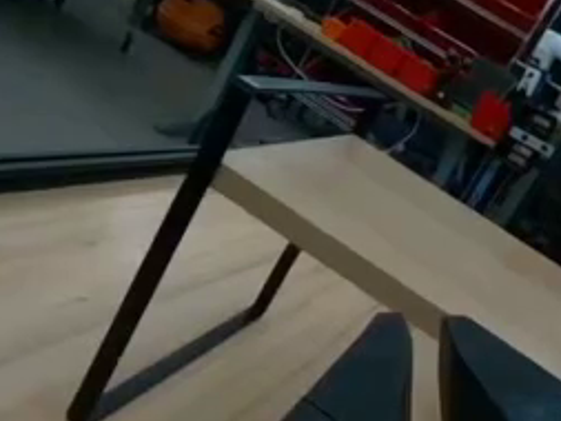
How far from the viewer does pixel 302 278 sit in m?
0.609

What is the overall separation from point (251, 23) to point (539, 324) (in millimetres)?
3399

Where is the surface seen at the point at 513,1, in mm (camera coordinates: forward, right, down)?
(3409, 1138, -1022)

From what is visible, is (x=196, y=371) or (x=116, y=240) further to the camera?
(x=116, y=240)

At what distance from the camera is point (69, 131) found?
2.966 m

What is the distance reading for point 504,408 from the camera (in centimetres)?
7.2

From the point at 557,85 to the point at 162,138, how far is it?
176.8 cm

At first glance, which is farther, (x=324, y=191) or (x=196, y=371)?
(x=196, y=371)

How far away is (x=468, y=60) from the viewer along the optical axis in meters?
2.982

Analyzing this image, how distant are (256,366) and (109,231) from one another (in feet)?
0.497

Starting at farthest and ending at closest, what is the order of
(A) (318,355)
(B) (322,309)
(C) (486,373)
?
(B) (322,309)
(A) (318,355)
(C) (486,373)

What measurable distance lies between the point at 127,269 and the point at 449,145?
2714 mm

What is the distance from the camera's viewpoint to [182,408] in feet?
1.272

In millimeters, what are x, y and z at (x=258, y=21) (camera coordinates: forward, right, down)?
(3556, -95, -919)

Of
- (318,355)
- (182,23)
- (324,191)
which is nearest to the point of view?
(324,191)

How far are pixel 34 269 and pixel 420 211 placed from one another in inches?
9.09

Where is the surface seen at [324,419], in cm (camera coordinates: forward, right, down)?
(7.0, 0.5, 2.1)

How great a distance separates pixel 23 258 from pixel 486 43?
3337 millimetres

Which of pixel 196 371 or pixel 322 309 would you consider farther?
pixel 322 309

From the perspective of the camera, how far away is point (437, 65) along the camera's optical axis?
305.3cm

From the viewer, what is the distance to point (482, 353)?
87mm

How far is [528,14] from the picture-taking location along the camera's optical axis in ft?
11.111

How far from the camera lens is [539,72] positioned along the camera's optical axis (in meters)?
2.468
